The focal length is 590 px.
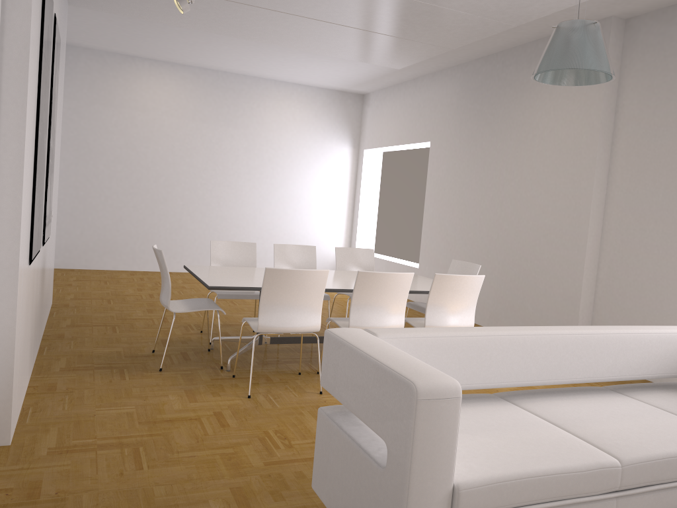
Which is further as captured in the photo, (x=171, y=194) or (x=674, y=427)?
(x=171, y=194)

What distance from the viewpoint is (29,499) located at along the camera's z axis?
8.40ft

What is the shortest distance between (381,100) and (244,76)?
2.44 meters

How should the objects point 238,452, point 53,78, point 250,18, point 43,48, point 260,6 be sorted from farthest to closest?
point 250,18, point 260,6, point 53,78, point 43,48, point 238,452

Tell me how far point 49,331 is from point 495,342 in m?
4.36

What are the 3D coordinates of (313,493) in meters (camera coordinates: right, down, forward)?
(-0.12, 1.21, 2.82)

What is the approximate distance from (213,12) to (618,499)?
5.81 meters

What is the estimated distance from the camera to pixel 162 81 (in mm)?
9700

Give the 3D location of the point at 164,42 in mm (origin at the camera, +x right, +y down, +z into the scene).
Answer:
(-2501, -2868, 8449)

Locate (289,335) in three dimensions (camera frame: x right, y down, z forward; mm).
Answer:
(-504, 973, 6074)

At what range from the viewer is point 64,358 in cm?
463

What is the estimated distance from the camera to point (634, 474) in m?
2.26

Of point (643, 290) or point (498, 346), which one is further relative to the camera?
point (643, 290)

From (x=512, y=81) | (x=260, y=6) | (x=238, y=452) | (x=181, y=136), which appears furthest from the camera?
(x=181, y=136)

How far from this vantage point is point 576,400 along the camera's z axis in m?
2.91

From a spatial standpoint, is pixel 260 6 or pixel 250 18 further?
pixel 250 18

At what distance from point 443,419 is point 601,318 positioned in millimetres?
4741

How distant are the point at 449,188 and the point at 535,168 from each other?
173 centimetres

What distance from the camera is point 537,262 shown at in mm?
6651

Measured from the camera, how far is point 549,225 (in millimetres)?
6512

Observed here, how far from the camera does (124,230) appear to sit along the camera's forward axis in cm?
969

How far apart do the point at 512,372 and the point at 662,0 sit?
4399mm

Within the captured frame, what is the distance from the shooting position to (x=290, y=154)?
35.0 ft
